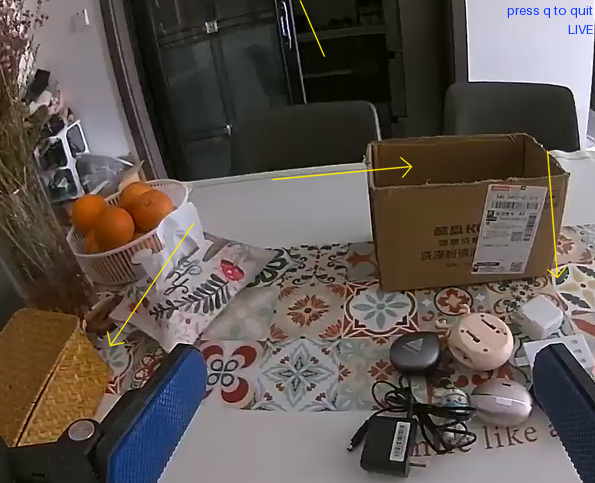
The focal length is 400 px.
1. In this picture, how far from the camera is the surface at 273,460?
13.8 inches
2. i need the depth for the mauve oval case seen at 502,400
12.3 inches
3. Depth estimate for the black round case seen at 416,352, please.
15.2 inches
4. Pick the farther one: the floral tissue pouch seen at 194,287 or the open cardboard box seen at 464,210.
the floral tissue pouch
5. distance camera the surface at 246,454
14.2 inches
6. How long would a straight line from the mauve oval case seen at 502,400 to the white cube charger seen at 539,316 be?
4.8 inches
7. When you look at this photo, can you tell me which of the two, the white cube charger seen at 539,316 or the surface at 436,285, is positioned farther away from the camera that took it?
the surface at 436,285
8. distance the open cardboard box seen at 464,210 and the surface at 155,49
70.0 inches
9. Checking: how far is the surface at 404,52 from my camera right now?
64.5 inches
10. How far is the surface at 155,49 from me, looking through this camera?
66.0 inches
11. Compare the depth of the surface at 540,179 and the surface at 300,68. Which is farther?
the surface at 300,68
